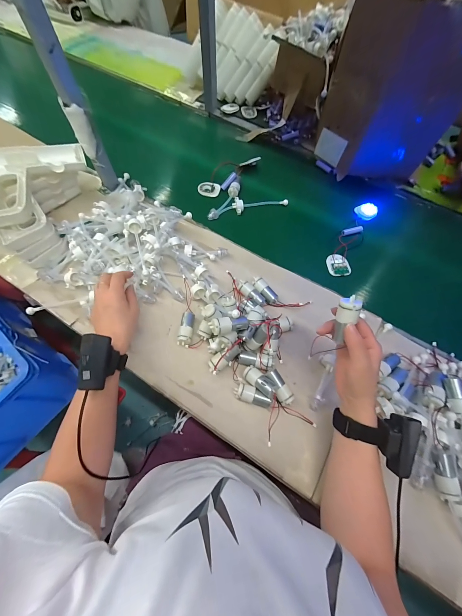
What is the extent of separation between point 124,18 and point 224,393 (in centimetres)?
156.1

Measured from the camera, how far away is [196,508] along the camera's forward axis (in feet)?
0.712

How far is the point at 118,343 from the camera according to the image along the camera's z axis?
1.202ft

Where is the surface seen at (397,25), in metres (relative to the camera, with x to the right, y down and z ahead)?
(0.314, -0.534, 0.465)

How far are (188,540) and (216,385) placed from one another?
0.818ft

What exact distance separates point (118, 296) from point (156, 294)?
0.121m

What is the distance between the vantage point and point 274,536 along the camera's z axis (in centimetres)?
21.6

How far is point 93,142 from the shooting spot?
0.530m

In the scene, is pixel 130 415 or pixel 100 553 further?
pixel 130 415

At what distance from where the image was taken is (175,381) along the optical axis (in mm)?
434

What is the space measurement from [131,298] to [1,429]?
0.450 m

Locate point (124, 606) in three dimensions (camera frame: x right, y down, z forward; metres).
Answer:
(-0.061, 0.172, 0.142)

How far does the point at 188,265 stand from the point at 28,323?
58.7 cm

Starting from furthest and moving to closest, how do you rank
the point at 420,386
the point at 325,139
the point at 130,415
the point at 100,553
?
the point at 130,415, the point at 325,139, the point at 420,386, the point at 100,553

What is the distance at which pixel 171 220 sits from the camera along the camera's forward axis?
0.536 meters

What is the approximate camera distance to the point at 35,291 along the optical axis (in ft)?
1.621

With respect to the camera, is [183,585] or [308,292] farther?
[308,292]

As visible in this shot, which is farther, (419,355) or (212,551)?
(419,355)

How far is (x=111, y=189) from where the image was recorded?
0.641m

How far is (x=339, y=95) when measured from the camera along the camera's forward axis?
0.577 m

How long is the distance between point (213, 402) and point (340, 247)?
441 millimetres

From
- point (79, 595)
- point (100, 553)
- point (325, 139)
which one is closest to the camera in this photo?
point (79, 595)

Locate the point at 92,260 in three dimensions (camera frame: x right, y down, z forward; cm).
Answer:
(-26.9, -9.2, 47.9)
